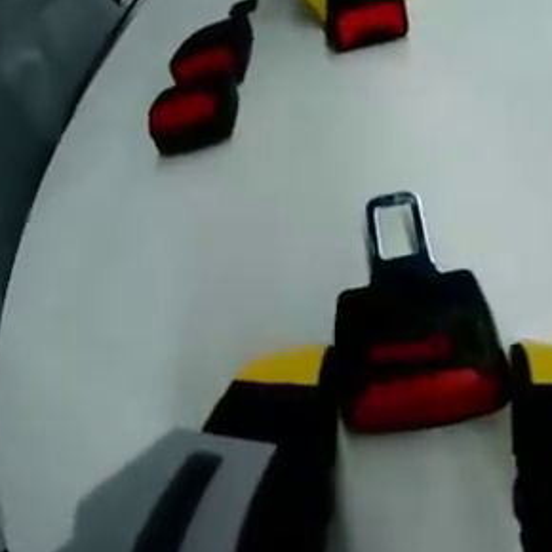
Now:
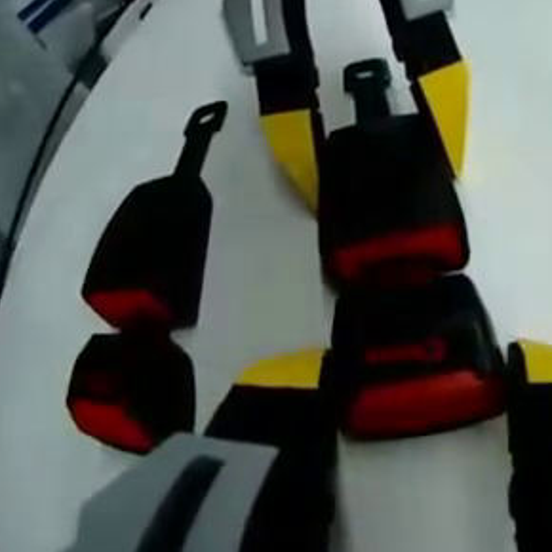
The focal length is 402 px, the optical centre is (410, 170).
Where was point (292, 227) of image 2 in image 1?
[306, 37]
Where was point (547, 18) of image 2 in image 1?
out of view
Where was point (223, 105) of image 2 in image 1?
out of view
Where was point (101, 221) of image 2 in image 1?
[164, 67]
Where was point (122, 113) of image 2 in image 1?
[169, 19]
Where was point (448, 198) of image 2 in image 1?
out of view
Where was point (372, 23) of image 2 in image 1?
out of view
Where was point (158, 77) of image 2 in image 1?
out of view
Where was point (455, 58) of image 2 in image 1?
out of view
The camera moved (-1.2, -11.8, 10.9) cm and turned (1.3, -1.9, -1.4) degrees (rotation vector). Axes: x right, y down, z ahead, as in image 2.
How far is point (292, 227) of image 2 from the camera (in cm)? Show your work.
Same point in image 1: (306, 37)
Lens distortion: too large to triangulate
Depth by eye ≈ 17.1 cm
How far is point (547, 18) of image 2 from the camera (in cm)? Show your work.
Same point in image 1: out of view, so can't triangulate
Depth by eye ≈ 27.2 cm
